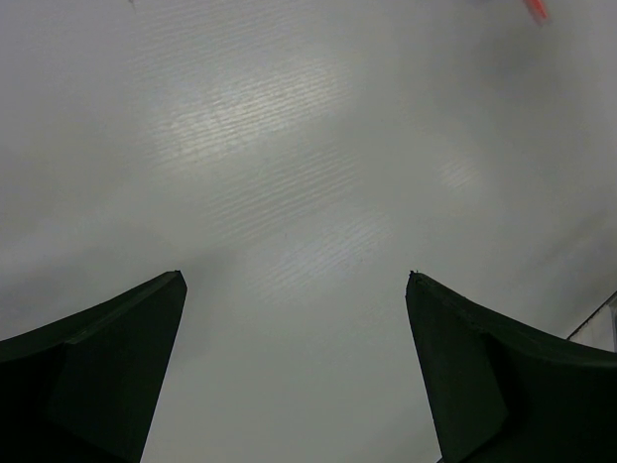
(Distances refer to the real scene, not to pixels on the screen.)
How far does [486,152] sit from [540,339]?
322mm

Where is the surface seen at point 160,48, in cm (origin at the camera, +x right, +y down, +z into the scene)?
(-8.5, -10.5, 22.1)

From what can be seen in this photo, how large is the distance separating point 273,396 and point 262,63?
23.5cm

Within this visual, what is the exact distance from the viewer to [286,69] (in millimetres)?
258

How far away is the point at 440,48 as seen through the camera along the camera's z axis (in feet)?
1.048

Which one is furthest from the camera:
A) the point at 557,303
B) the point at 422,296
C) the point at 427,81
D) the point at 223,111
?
the point at 557,303

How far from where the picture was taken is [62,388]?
0.257 feet

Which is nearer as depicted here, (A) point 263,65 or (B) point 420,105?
(A) point 263,65

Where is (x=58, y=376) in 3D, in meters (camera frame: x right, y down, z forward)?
(-0.050, 0.029, 0.077)

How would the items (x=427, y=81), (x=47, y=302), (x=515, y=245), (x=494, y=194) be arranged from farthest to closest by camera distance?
(x=515, y=245) > (x=494, y=194) > (x=427, y=81) > (x=47, y=302)

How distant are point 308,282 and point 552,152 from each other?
12.43 inches

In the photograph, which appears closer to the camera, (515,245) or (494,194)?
(494,194)

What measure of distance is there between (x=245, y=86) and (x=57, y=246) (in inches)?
5.67

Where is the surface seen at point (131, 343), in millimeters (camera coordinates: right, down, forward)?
(-49, 31, 108)

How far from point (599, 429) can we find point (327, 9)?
0.280 m

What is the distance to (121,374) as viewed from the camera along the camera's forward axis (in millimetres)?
102

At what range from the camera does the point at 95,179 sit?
21.5 centimetres

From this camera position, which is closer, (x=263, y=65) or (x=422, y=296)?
(x=422, y=296)

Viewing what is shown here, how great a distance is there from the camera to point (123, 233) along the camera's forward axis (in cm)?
22.5

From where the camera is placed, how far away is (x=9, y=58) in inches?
7.46

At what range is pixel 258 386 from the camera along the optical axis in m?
0.283

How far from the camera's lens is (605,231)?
49.6 cm

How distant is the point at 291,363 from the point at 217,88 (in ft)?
0.658
